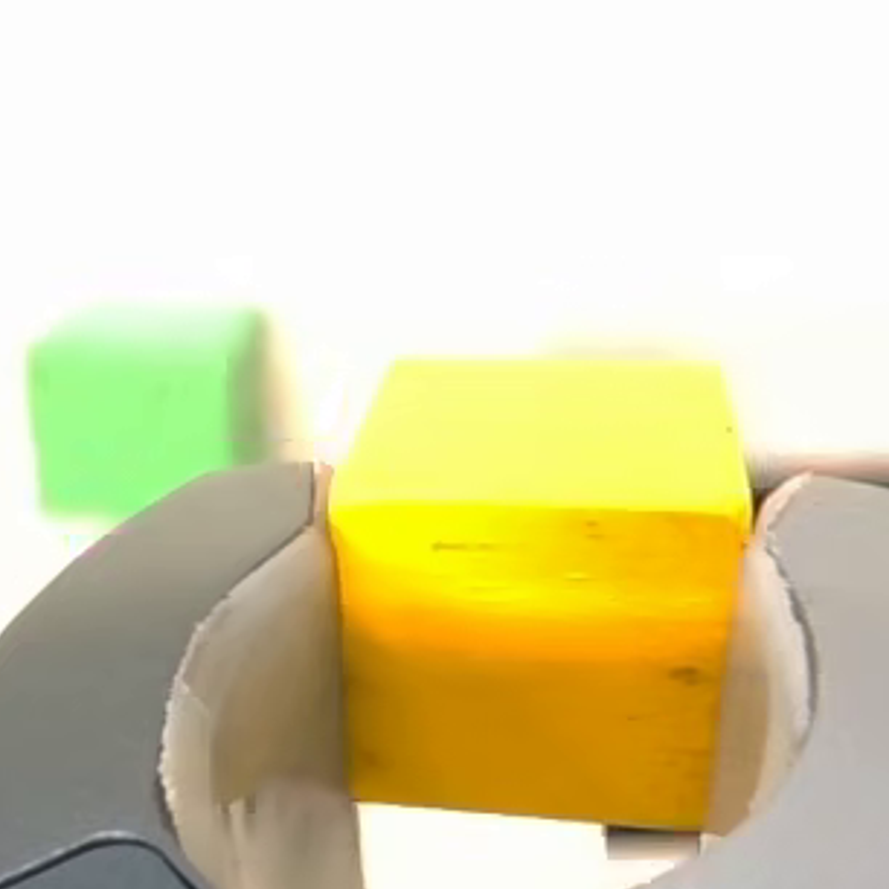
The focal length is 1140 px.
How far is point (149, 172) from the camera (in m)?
0.221
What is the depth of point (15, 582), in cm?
27.3
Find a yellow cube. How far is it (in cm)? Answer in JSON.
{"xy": [538, 515], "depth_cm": 9.6}
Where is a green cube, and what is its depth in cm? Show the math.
Location: (146, 393)
Endpoints: (30, 411), (262, 411)
Size in pixels = 262 − 30 = 232 px
Actual size ≈ 4.6 cm
Distance from the camera = focal length × actual size / size in pixels = 1140 × 4.6 / 232 = 22.6 cm
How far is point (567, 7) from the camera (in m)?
0.197
